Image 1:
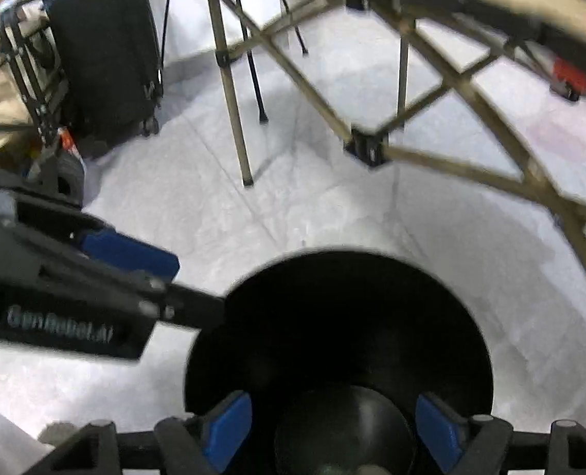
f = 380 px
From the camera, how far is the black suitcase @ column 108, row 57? 87.7 cm
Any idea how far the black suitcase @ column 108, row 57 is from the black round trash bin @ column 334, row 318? 96.2 cm
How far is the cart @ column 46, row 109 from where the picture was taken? 72.0 cm
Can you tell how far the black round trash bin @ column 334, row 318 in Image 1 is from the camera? 34.5 cm
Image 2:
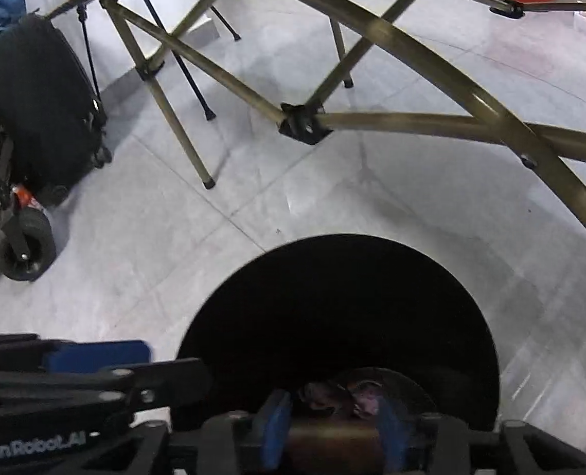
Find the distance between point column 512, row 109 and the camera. 72.7 cm
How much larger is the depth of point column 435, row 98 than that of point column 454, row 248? 25.0 cm
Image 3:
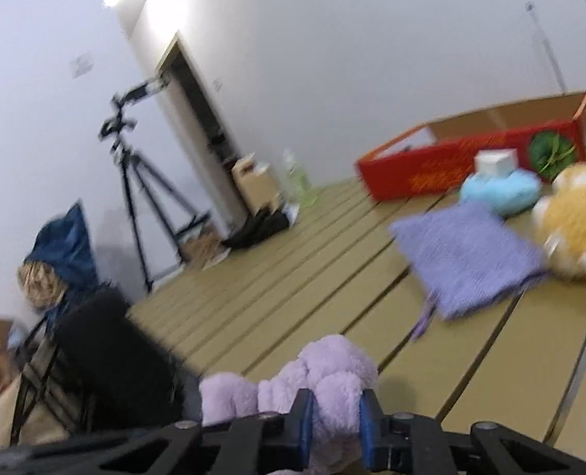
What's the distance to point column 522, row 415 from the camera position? 13.9 cm
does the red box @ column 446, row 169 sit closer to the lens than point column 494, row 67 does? Yes
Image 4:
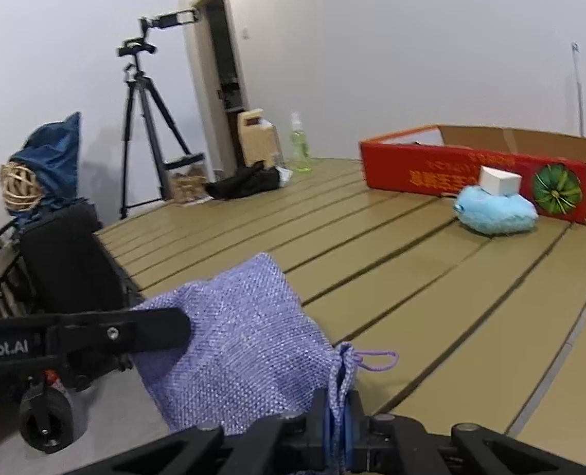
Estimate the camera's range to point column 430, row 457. 6.6 cm
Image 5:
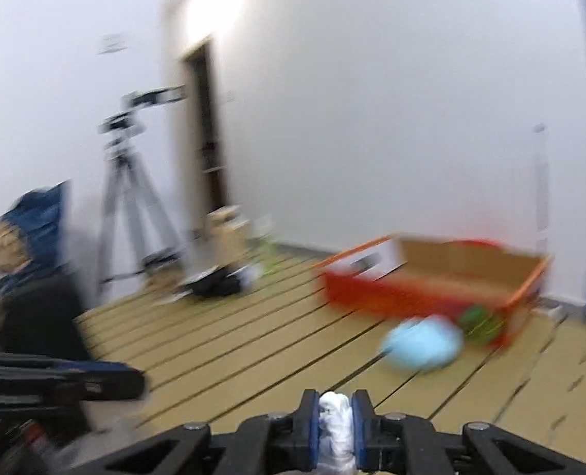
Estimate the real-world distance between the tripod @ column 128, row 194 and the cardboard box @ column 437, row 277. 101.5 cm
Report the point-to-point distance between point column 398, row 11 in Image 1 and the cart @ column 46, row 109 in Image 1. 82.5 cm
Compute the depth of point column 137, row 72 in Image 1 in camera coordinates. 95.3 cm
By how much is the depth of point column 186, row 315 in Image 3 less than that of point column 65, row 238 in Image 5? 80.8 cm
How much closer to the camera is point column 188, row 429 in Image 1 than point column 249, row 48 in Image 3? 243.0 cm
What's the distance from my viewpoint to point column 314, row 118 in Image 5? 236.7 cm
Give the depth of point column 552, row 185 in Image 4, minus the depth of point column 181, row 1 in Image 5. -319.3 cm
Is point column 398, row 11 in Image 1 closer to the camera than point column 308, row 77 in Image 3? Yes
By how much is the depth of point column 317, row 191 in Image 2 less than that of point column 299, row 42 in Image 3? 144.8 cm
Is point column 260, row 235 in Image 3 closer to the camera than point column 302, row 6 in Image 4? Yes
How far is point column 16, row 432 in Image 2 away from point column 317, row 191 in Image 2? 66.5 cm
